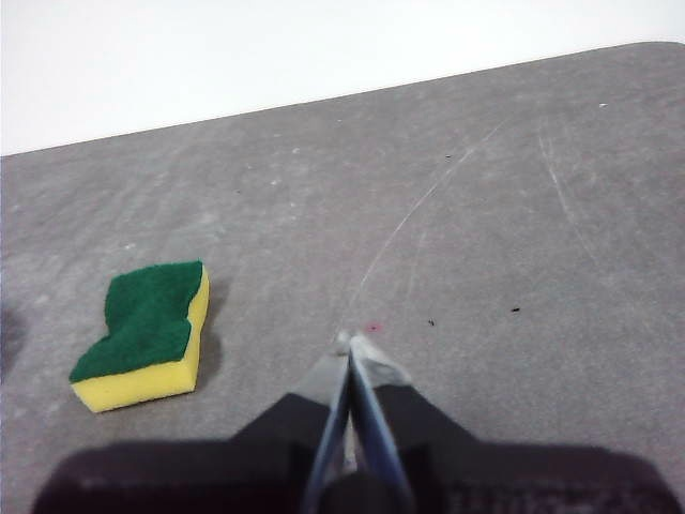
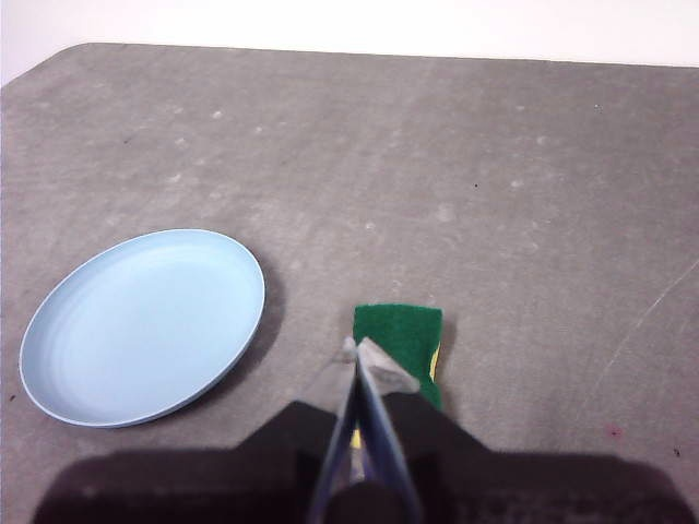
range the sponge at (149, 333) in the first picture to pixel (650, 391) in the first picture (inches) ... 10.8
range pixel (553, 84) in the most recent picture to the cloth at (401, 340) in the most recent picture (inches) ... 18.0
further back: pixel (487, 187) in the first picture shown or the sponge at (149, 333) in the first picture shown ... pixel (487, 187) in the first picture shown
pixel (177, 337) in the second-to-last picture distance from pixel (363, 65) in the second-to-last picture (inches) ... 22.1
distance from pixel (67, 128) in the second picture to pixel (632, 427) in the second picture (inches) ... 29.6
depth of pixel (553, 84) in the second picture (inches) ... 25.0
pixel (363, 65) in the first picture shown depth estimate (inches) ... 28.4
